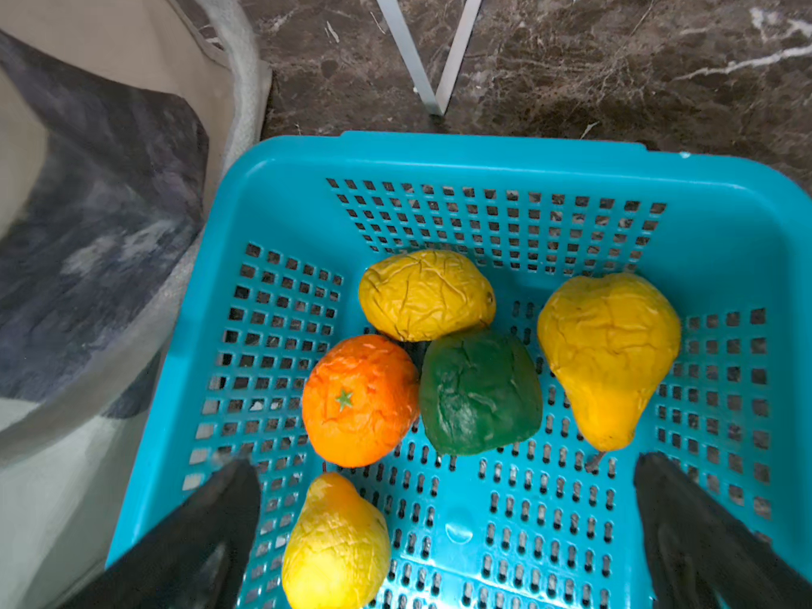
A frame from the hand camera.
sideways and up-down gripper shift to the teal basket near [513, 529]: Right 4 cm, then down 15 cm
gripper approach distance the teal basket near [513, 529]: 7 cm
the wrinkled yellow fruit near [609, 329] offset from the gripper tips along pointing direction: 9 cm
gripper approach distance the dark green fruit near [481, 396]: 8 cm
left/right shift for the dark green fruit near [481, 396]: Right 2 cm
the wrinkled yellow fruit near [609, 329] lateral side relative to the gripper: Right
